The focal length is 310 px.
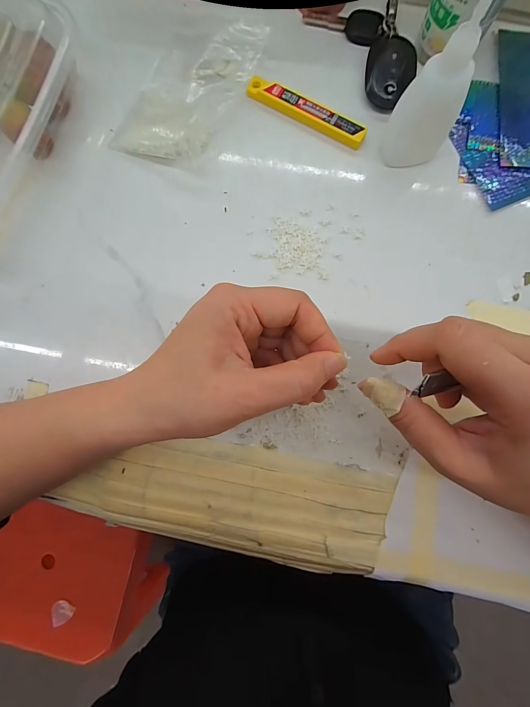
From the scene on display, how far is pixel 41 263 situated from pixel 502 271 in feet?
1.160

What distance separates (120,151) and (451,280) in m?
0.281

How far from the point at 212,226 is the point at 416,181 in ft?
0.533

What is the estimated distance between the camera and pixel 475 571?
21.4 cm

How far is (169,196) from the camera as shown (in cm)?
24.7

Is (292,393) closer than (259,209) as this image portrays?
Yes

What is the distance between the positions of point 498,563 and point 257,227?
0.970ft

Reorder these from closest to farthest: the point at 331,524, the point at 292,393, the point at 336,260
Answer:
the point at 292,393 < the point at 331,524 < the point at 336,260

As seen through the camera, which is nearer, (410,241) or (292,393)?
(292,393)

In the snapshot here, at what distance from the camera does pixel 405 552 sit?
20.4 cm

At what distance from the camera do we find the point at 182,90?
24.7 centimetres

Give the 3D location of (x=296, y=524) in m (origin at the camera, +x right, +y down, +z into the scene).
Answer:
(0.021, 0.115, 0.206)

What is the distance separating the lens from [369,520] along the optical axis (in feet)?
0.684

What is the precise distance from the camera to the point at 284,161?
24.6cm

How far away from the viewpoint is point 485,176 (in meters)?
0.238

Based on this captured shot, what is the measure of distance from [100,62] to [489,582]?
1.661 feet

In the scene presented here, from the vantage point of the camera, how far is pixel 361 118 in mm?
252

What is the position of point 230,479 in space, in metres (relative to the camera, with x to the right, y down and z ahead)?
(-0.024, 0.087, 0.212)

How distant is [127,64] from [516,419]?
375mm

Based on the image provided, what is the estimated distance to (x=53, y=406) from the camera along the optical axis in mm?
163

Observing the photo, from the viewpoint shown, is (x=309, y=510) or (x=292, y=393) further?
(x=309, y=510)

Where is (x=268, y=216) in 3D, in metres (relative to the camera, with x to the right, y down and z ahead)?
(0.003, -0.107, 0.240)

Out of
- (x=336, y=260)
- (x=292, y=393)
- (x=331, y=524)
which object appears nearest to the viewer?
(x=292, y=393)
